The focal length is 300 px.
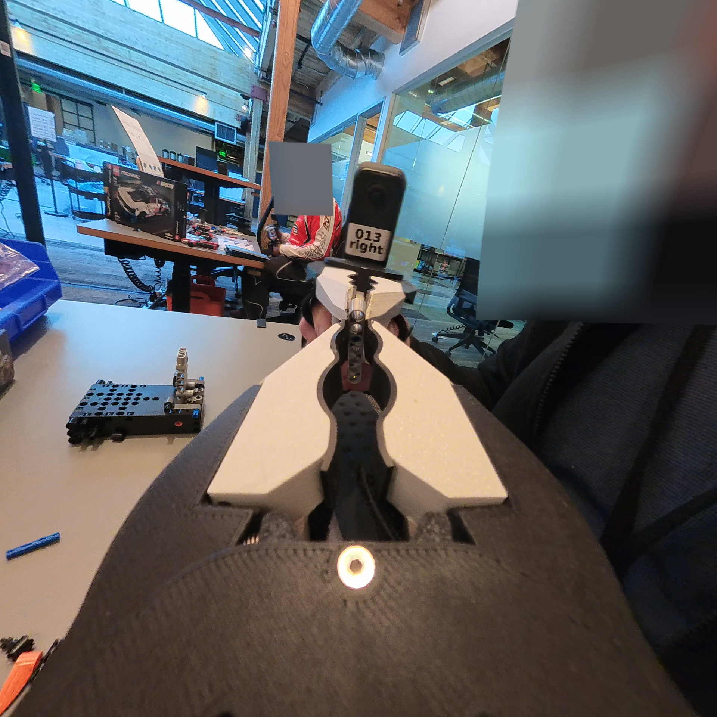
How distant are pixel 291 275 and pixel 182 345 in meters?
1.388

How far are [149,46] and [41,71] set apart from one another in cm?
167.6

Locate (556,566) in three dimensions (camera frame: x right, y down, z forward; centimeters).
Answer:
(3.5, 3.6, 5.3)

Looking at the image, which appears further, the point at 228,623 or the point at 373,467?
the point at 373,467

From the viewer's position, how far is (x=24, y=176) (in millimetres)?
1017

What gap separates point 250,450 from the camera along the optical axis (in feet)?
0.242

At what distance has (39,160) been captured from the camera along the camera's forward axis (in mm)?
3906

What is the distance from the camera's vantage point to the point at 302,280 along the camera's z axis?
1.870 m

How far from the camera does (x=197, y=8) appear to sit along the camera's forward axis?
14.246 feet

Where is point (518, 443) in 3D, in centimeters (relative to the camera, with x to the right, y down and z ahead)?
(4.0, 2.1, 7.5)

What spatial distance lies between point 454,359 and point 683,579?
2917 mm

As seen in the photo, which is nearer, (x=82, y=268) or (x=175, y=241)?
(x=175, y=241)

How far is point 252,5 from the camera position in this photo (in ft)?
13.563

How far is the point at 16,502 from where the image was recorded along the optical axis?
21.8cm

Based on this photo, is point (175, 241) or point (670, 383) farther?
point (175, 241)

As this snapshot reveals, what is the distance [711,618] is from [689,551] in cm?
2.9

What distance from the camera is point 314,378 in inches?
3.84
